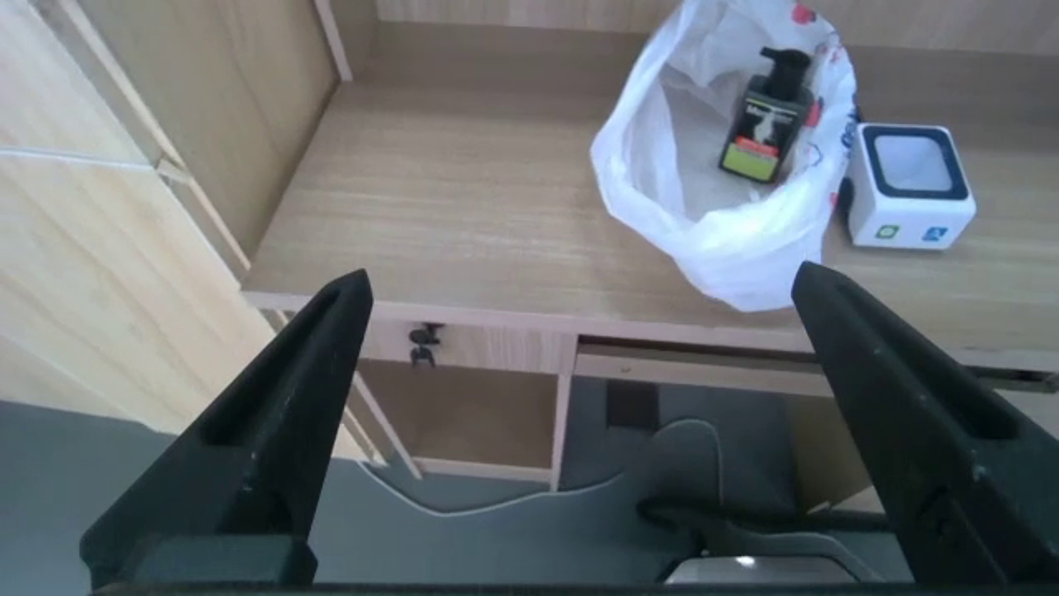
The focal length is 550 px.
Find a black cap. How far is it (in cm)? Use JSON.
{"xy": [791, 60], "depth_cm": 49.1}
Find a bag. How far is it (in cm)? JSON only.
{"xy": [737, 229], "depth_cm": 42.9}
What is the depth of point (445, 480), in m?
1.113
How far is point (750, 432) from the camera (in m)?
1.166
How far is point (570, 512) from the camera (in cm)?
107.7
